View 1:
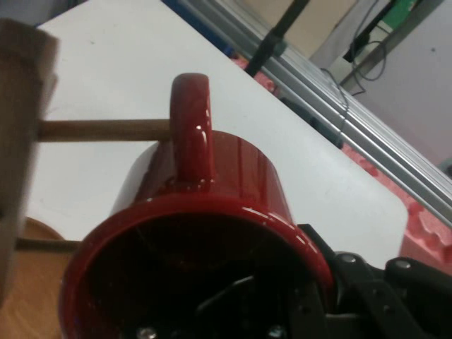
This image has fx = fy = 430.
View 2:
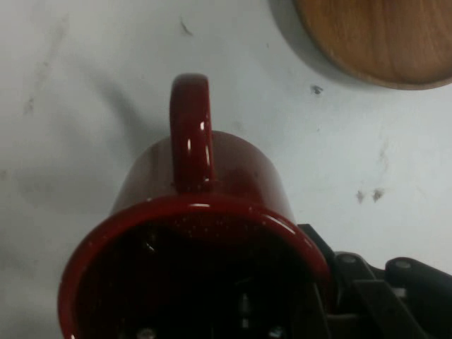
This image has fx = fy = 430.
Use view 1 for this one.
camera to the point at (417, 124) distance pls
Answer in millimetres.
1089 mm
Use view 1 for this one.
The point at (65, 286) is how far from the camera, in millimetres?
125 mm
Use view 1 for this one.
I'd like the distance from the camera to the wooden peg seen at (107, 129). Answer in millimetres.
172 mm
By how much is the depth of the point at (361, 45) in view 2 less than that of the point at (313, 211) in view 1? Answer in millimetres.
395 mm
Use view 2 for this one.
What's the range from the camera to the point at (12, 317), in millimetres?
260 mm
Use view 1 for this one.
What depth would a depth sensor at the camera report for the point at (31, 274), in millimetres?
391 mm
